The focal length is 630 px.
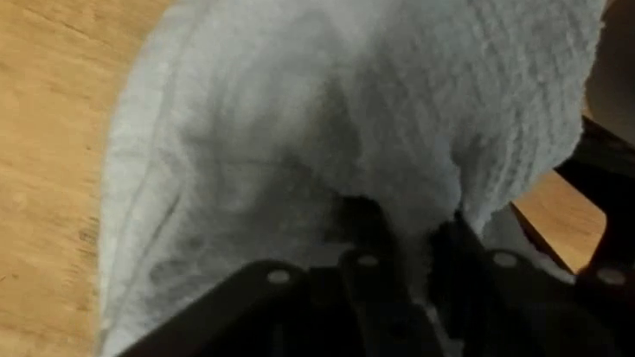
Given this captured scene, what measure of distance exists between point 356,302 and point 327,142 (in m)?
0.055

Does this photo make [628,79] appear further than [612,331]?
Yes

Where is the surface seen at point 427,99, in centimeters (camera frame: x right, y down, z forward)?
(2.6, -1.9, 15.0)

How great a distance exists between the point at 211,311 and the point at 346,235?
5.1 centimetres

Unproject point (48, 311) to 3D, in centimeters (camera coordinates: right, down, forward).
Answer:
(-14.3, 7.1, 33.6)

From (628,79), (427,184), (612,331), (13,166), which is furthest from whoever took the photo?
(13,166)

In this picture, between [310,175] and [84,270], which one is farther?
[84,270]

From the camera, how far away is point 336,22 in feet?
0.497

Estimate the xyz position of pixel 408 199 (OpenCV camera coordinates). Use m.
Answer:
(0.021, 0.005, 0.151)

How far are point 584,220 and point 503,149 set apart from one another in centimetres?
19.5

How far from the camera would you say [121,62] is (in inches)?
11.27

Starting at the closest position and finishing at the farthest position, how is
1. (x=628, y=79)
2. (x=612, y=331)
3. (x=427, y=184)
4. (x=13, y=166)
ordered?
1. (x=612, y=331)
2. (x=427, y=184)
3. (x=628, y=79)
4. (x=13, y=166)

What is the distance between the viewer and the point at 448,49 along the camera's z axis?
0.149 meters

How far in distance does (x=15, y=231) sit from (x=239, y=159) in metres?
0.211

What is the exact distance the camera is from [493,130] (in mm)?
153

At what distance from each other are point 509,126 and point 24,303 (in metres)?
0.281

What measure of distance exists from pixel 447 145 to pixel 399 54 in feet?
0.080

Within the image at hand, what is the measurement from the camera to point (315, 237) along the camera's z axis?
158mm

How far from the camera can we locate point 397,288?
0.120m

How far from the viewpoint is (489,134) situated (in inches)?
6.04

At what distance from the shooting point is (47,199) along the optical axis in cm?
31.1

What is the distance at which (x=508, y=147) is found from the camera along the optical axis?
0.510 ft

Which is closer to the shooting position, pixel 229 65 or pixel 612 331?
pixel 612 331
